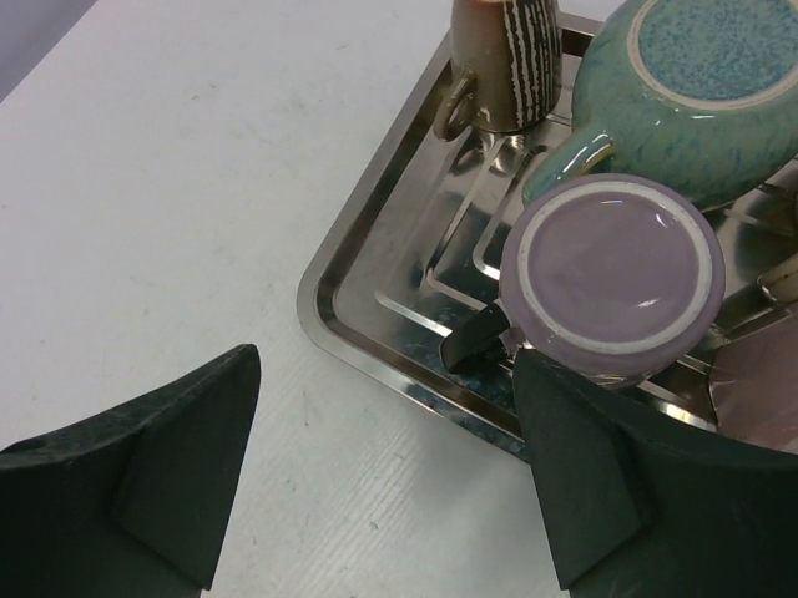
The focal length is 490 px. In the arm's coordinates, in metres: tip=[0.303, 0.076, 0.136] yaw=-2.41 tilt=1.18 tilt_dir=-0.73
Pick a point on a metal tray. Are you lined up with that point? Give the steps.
Metal tray: at (405, 264)
Spot straight below the gripper: (448, 397)
Error right in the image ≈ -0.023 m
Error up in the image ≈ 0.080 m
Image right, in the arm's axes = (cos(yaw), sin(yaw)) = (cos(-2.41), sin(-2.41)) = (-0.744, -0.668)
Image up, in the arm's axes = (-sin(yaw), cos(yaw)) = (0.668, -0.744)
Move = error right · image right + error up · image up = -0.023 · (-0.744, -0.668) + 0.080 · (0.668, -0.744) = (0.071, -0.044) m
Target = tip + move = (0.303, 0.076) + (0.071, -0.044) = (0.374, 0.032) m
Length of the move = √(0.071² + (-0.044)²) = 0.084 m
Lined up (within 0.02 m)? 0.084 ≥ 0.02, so no
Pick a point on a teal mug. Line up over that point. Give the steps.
Teal mug: at (686, 90)
Spot straight below the gripper: (448, 397)
Error right in the image ≈ 0.114 m
Error up in the image ≈ 0.114 m
Image right, in the arm's axes = (cos(yaw), sin(yaw)) = (cos(-2.41), sin(-2.41)) = (-0.744, -0.668)
Image up, in the arm's axes = (-sin(yaw), cos(yaw)) = (0.668, -0.744)
Move = error right · image right + error up · image up = 0.114 · (-0.744, -0.668) + 0.114 · (0.668, -0.744) = (-0.009, -0.161) m
Target = tip + move = (0.303, 0.076) + (-0.009, -0.161) = (0.294, -0.085) m
Length of the move = √((-0.009)² + (-0.161)²) = 0.161 m
Lined up before the move (within 0.02 m)? 0.161 ≥ 0.02, so no
